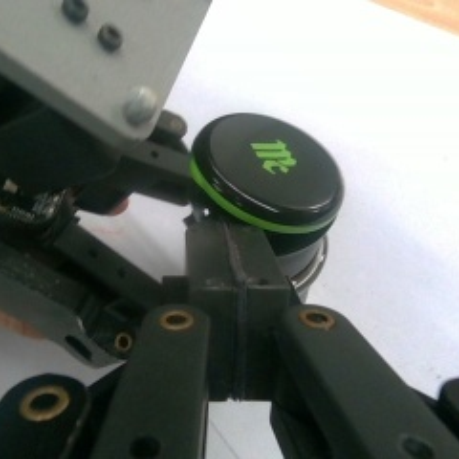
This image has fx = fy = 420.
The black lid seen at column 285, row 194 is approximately 2 inches in width.
